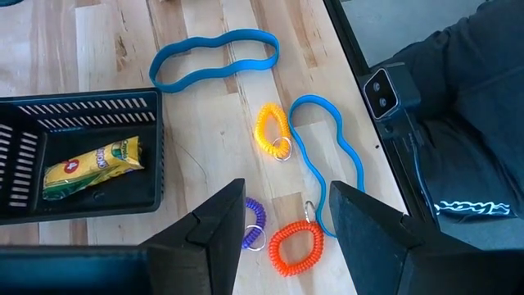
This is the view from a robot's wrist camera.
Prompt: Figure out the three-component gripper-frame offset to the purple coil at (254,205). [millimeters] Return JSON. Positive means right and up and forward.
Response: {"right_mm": -20, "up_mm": -87, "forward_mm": 133}

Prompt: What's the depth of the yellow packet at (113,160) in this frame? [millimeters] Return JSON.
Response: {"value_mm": 247}

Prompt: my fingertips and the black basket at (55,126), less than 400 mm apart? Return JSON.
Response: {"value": true}

